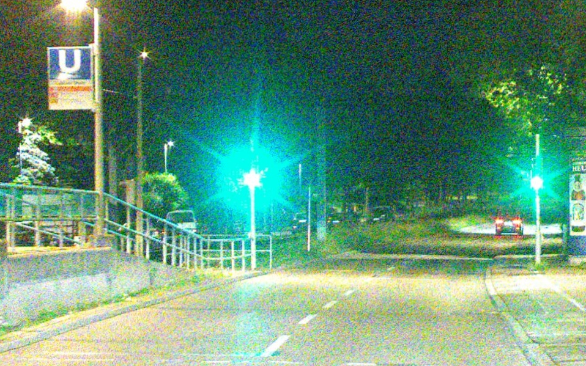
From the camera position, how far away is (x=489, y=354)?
24.3m

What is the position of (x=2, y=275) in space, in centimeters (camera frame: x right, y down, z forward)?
(-335, 107, 2428)

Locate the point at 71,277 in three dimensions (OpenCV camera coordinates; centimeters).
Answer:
(-304, 129, 2888)

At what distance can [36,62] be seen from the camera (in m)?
70.9

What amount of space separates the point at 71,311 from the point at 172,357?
22.5 feet

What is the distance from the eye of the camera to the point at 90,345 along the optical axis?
25.0 m

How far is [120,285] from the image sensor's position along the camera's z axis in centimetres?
3376

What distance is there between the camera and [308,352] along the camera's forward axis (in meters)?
23.8

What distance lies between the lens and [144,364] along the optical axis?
21.5 m

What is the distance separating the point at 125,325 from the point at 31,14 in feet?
142

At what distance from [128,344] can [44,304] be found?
8.93 ft

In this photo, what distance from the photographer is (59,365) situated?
2140cm

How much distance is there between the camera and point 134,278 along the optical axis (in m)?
34.7

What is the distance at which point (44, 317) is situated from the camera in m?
27.2

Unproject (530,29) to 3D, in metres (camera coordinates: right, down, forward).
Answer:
(9.03, -5.83, 79.65)
